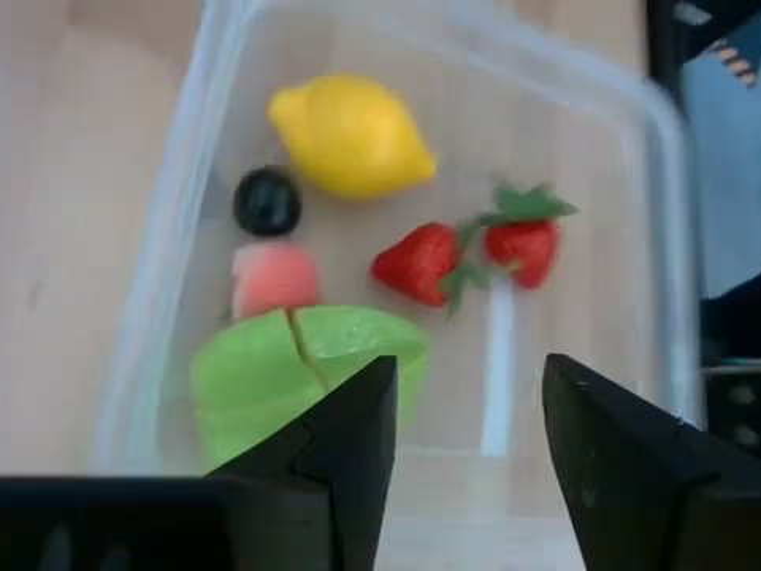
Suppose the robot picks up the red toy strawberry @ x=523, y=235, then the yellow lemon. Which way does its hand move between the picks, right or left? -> left
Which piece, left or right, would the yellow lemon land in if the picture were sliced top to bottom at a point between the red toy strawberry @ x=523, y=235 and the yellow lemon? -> left
